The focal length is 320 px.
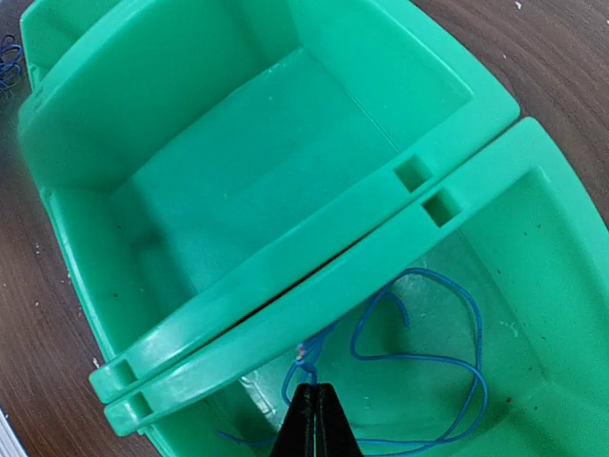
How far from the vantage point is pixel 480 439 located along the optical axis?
0.392 feet

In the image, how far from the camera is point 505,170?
6.1 centimetres

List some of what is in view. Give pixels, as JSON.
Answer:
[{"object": "blue cable", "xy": [419, 357]}]

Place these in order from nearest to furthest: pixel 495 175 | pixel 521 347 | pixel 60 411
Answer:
1. pixel 495 175
2. pixel 521 347
3. pixel 60 411

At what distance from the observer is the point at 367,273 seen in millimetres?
63

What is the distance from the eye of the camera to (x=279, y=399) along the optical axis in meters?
0.140

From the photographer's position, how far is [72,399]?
0.531ft

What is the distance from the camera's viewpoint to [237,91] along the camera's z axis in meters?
0.164

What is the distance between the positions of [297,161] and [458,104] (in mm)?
91

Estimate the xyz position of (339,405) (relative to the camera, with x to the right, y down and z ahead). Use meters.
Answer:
(0.008, 0.048, 0.078)

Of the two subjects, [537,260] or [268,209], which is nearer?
[537,260]

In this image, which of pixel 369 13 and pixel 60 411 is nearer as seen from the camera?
pixel 369 13

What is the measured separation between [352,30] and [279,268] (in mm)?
85

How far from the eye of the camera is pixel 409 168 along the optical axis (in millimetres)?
67

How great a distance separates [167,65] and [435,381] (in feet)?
0.612

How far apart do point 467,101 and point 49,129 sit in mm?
155

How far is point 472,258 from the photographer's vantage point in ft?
0.439

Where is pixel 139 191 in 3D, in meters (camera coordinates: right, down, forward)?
(-0.097, -0.020, 0.166)
